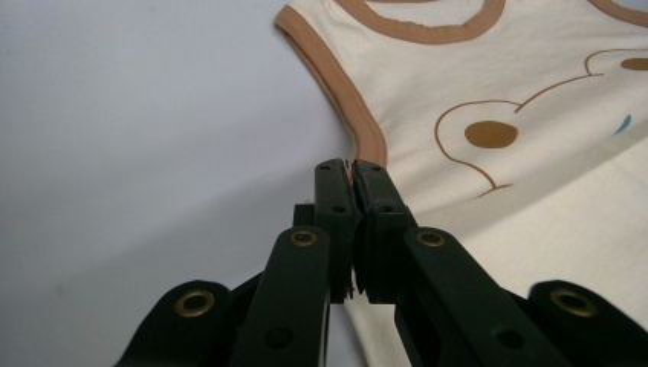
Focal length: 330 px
Prompt: From where the camera sits, does the bodysuit at (488,213) lie nearer than pixel (49,318)?
Response: no

Prompt: How far from the camera would you say the bench at (138,138) is?
Response: 143mm

Prompt: Is the distance from the camera to pixel (566,222) smaller than the distance from the camera to pixel (87,344)?
Response: no

Prompt: Any idea how far the bodysuit at (488,213) is from the bench at (138,138)?
Response: 165mm

